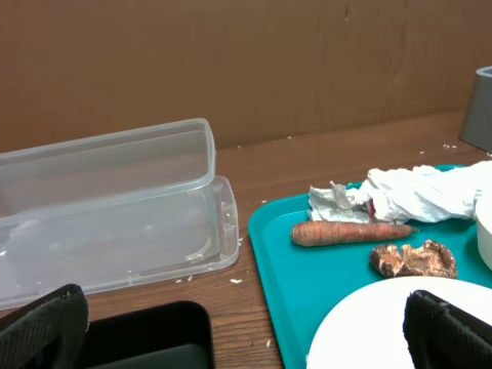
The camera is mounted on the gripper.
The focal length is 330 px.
Q: Which way does the white napkin near (426, 195) travel if it's shoved inward, toward the photo's middle, right or left?
A: left
Q: Which side of the white napkin near (426, 195) would you tap to send it toward the middle of the picture, right or left?
A: right
Q: The pale dinner plate near (359, 341) sits toward which compass direction, east or west, if this photo was taken with the camera level and looking south?
A: west
